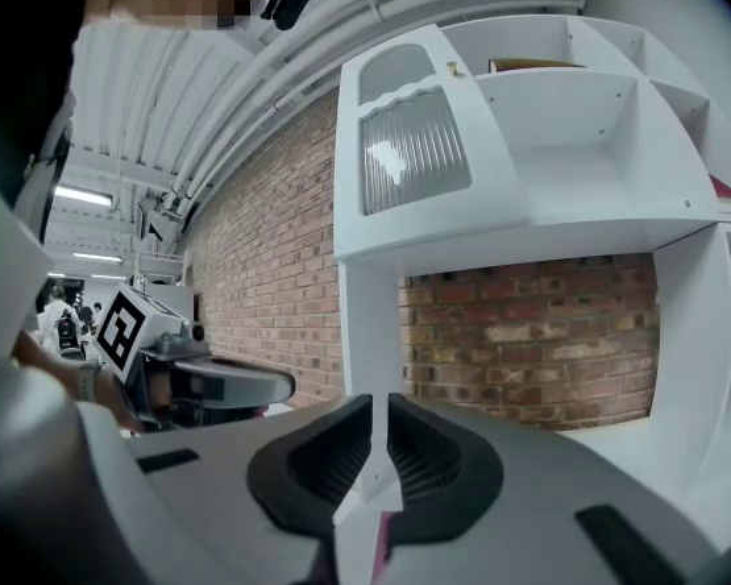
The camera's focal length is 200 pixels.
Q: i need the depth for the surface at column 361, row 339
Answer in centimeters.
A: 36.4
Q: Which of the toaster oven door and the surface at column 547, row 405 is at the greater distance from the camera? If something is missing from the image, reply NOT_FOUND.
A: NOT_FOUND
Q: From where this photo was taken, how far away is the cabinet door (centimeters)? If something is missing from the image, reply NOT_FOUND.
A: 28.5
Q: Measure how far the surface at column 436, row 187 and the surface at column 232, row 182 are from each other. Answer in centimeters.
A: 199.9
